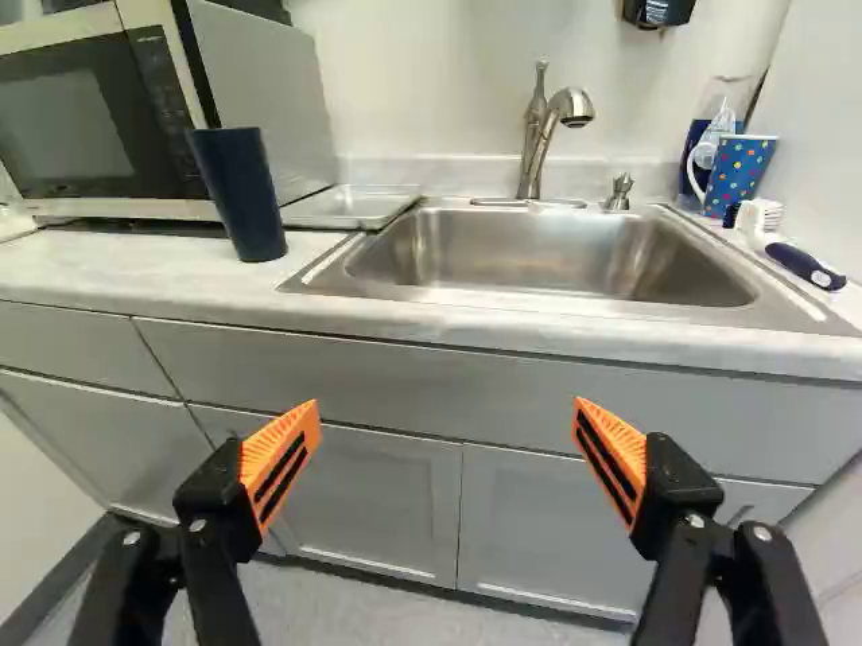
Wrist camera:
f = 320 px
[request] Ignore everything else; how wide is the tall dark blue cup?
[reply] Around 0.078 meters across.
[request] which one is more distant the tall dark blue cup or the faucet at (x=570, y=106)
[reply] Farther: the faucet
